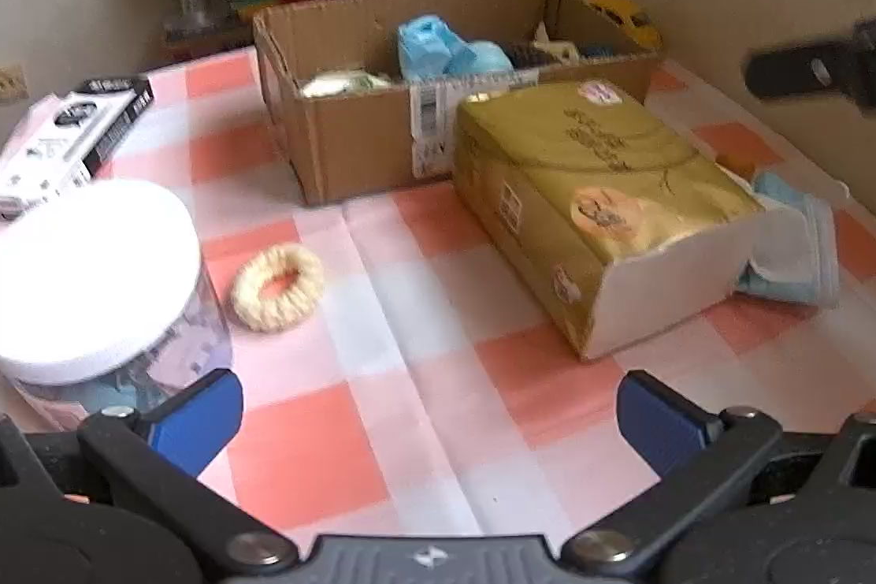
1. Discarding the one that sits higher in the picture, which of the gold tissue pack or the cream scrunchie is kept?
The cream scrunchie
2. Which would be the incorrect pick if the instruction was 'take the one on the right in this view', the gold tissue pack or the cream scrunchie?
The cream scrunchie
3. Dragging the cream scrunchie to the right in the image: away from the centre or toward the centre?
Toward the centre
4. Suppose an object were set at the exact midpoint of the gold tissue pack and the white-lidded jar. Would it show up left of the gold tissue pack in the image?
Yes
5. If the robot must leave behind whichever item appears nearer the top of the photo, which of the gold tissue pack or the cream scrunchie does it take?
The cream scrunchie
